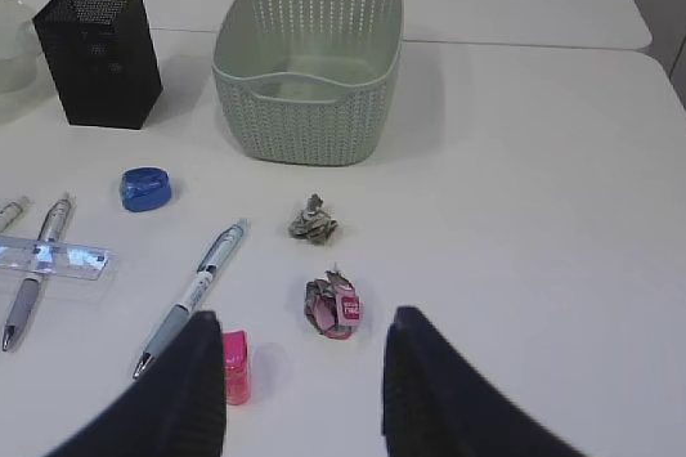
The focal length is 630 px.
closest to fingertips between the blue sharpener at (144, 186) and the pink pencil sharpener at (236, 357) = The pink pencil sharpener
the pen at (224, 245) horizontal side vs hand = Left
jaw tips to the pen at (224, 245) forward along the approach axis = 31.9 centimetres
